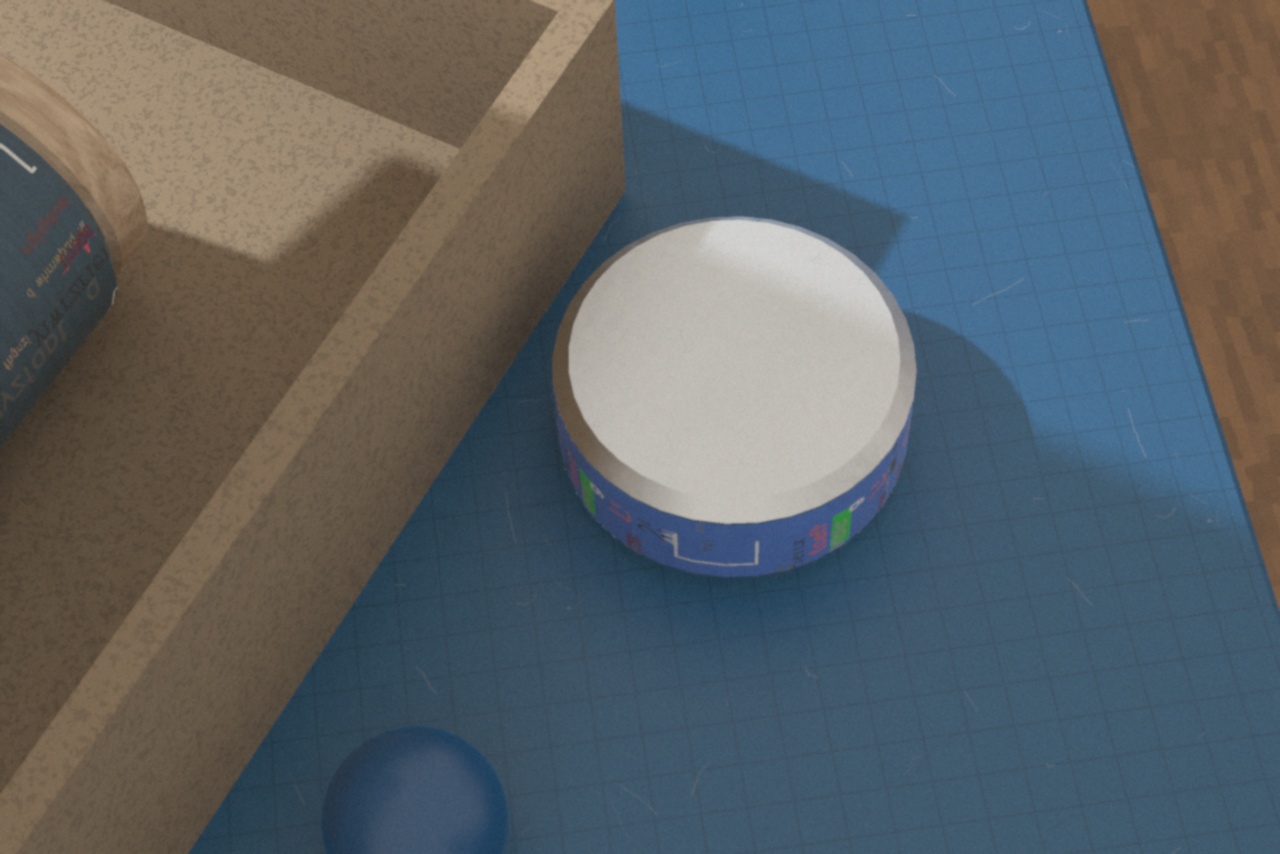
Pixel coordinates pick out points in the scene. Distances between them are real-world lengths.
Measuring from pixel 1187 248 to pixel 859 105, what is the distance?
1.11 meters

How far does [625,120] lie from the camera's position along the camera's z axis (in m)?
0.61

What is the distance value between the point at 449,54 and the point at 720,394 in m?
0.12

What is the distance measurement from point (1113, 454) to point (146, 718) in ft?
0.79

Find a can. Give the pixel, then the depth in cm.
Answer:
(733, 396), 52.1 cm

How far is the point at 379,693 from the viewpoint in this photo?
0.52 meters

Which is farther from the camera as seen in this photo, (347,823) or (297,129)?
(297,129)

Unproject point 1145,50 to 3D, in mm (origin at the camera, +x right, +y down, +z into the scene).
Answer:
(392, -292, 1758)

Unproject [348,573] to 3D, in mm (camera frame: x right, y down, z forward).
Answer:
(-67, 34, 525)

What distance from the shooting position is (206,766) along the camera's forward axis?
19.44 inches

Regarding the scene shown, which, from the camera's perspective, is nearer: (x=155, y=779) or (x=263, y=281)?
(x=155, y=779)

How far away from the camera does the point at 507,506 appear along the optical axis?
21.56 inches

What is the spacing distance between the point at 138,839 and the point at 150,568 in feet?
0.27

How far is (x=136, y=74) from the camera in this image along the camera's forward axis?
0.62 m

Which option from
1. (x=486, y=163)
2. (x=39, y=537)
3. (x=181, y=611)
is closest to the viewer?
(x=181, y=611)

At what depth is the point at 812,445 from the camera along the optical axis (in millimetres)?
513

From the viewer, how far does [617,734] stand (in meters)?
0.52

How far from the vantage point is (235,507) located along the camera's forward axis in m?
0.46
